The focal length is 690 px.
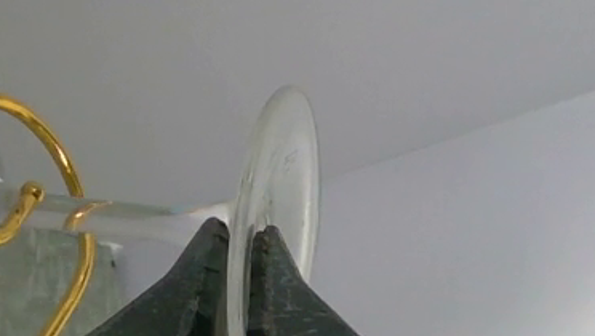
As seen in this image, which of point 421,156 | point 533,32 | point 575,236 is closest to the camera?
point 533,32

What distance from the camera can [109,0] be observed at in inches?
16.98

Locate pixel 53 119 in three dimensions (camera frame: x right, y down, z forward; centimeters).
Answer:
(-19.8, -4.0, 55.3)

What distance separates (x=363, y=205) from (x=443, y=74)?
25.3 centimetres

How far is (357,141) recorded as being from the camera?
2.581ft

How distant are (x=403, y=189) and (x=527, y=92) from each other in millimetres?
190

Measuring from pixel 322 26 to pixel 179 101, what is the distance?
14.0cm

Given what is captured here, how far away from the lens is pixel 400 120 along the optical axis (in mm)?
764

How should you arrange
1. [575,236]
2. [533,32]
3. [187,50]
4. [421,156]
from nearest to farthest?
[187,50] → [533,32] → [575,236] → [421,156]

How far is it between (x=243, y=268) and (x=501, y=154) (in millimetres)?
774

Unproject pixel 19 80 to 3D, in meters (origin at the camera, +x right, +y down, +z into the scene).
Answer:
(-0.200, -0.063, 0.489)

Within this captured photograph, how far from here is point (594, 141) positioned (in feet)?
2.696

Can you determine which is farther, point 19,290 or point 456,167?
point 456,167

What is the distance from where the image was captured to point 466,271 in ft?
2.716

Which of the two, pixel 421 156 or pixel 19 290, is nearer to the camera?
pixel 19 290

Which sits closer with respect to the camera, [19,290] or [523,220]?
[19,290]

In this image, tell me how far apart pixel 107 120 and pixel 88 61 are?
0.330 ft

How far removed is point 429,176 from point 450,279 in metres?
0.127

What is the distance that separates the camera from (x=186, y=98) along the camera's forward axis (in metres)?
0.584

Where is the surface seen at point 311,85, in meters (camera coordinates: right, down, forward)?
(0.012, -0.075, 0.624)

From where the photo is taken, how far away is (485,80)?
71.9 cm

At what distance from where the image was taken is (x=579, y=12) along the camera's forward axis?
0.621 meters

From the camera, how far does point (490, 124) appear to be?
84.7cm
